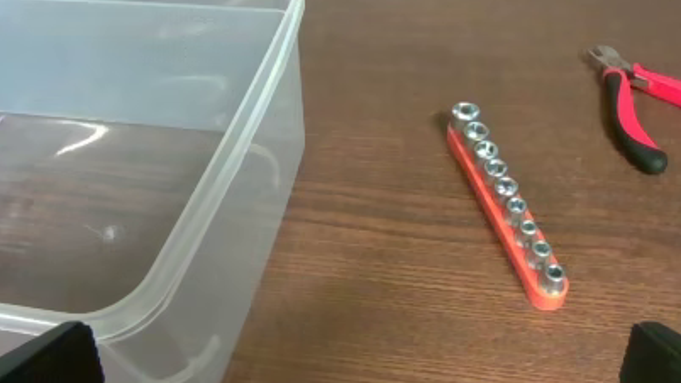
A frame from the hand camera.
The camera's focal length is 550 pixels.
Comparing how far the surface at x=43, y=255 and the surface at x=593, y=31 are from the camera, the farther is the surface at x=593, y=31.
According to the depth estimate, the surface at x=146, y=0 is 287 millimeters from the camera.
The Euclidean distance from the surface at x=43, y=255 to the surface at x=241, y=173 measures 151 millimeters.
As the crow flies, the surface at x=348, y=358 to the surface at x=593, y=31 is 292 millimeters.
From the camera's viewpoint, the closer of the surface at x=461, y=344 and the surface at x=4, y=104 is the surface at x=461, y=344.
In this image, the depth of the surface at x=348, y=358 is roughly 240 millimeters.
